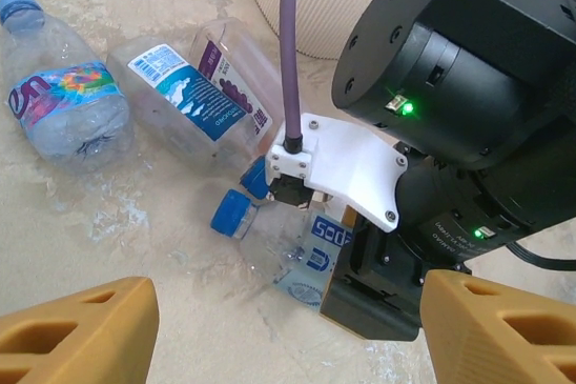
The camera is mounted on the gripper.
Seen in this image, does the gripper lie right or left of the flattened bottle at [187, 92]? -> Right
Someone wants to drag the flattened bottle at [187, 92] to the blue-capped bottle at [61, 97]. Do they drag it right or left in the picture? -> Left
